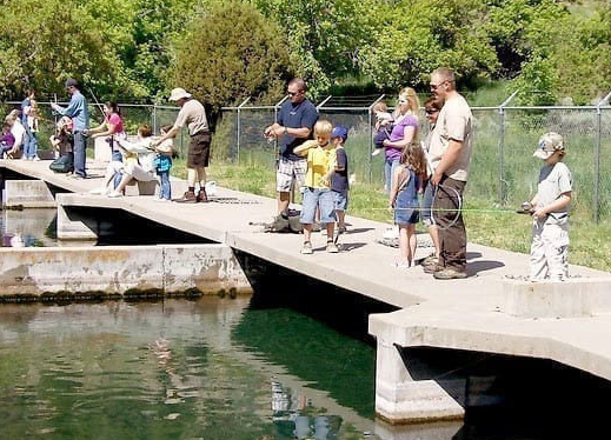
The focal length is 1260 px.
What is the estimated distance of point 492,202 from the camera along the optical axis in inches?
902

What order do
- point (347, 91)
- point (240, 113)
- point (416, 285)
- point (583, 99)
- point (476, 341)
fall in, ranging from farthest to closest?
point (347, 91) → point (583, 99) → point (240, 113) → point (416, 285) → point (476, 341)

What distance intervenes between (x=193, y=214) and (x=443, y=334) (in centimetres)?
986

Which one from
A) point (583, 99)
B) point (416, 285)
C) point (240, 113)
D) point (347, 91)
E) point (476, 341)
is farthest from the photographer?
point (347, 91)

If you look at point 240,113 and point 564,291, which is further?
point 240,113

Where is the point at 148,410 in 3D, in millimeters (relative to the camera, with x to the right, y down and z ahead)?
(-1318, 1600, 10634)

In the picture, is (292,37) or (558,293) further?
(292,37)

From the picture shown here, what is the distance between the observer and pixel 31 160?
1318 inches

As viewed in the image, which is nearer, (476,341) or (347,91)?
(476,341)

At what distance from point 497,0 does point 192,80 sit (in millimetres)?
27676

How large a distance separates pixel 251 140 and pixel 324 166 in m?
19.7

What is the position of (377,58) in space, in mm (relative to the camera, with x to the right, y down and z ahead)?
(2998, -6758, 52724)

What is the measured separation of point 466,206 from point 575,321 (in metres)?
11.7

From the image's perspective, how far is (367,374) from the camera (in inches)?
484

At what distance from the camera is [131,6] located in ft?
162

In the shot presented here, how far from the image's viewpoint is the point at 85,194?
2204cm

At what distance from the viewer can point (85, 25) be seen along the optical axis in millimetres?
42722

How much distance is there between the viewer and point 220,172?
3061cm

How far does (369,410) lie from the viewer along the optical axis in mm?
10853

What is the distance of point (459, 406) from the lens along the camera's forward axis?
1026 cm

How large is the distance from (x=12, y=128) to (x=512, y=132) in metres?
13.4

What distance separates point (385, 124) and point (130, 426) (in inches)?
336

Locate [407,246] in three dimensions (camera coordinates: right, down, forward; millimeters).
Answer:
(1072, 277, 13258)
